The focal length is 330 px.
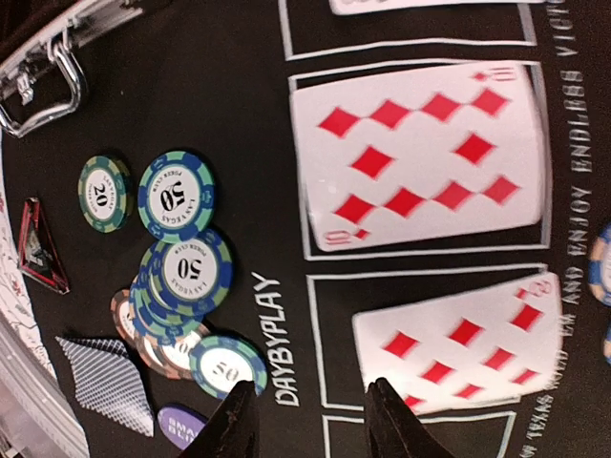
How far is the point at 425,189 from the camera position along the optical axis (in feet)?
0.346

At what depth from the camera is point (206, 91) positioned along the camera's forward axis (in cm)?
12.2

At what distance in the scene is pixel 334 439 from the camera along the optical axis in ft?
0.470

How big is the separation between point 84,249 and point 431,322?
0.187 meters

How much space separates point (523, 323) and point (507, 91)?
0.090 m

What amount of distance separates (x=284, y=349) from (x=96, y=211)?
0.118m

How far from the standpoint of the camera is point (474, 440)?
12.4 centimetres

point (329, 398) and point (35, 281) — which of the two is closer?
point (329, 398)

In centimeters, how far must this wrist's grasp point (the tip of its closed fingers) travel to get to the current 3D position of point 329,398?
5.4

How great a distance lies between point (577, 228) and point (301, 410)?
149 mm

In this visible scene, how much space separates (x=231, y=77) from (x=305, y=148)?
44mm

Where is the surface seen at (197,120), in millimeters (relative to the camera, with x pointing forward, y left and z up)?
(126, 46, 45)

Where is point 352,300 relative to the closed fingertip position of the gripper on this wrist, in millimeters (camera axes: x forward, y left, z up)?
(32, -17, 24)

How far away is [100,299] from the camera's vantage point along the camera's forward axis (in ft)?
0.544

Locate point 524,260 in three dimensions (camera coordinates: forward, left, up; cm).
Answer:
(10.5, -8.3, -1.3)

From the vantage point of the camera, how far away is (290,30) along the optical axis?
0.109 metres

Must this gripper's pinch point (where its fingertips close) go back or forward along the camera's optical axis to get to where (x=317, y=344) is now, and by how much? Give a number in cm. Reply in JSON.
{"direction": "forward", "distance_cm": 4.1}

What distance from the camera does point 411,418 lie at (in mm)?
67

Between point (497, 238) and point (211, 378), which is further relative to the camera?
point (211, 378)

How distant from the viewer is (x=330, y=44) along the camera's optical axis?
10.7 centimetres

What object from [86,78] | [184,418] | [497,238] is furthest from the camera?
[184,418]

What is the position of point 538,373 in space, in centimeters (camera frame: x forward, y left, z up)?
(11.0, -10.4, -6.5)

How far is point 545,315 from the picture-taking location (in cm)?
10.5

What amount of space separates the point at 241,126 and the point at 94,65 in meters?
0.102

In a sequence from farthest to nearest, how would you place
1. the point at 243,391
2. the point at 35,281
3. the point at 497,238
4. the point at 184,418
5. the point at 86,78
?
the point at 35,281
the point at 184,418
the point at 86,78
the point at 497,238
the point at 243,391

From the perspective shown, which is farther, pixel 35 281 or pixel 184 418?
pixel 35 281

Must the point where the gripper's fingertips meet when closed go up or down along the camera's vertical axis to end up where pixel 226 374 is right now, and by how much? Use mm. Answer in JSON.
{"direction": "down", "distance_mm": 20}
